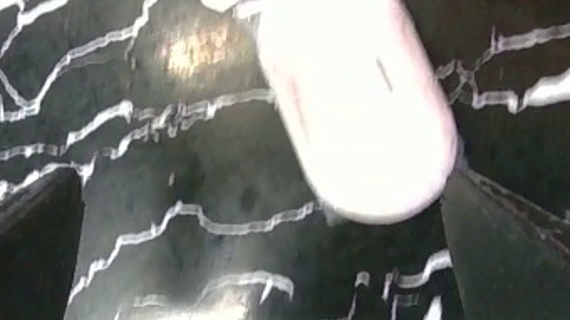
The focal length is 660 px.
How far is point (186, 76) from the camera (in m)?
0.191
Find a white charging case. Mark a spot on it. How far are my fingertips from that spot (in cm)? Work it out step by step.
Where the fingertips would meet: pixel (256, 178), depth ≈ 14.9 cm
White charging case: pixel (364, 109), depth ≈ 16.3 cm
Forward = object depth − fingertip depth = 16.3 − 14.9 = 1.4 cm
Right of the fingertips ≈ 2.7 cm
Down from the fingertips ≈ -1.5 cm
Straight-line distance = √(forward² + right² + down²) = √(1.4² + 2.7² + (-1.5)²) = 3.4 cm
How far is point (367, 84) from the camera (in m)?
0.163
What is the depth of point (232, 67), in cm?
18.9
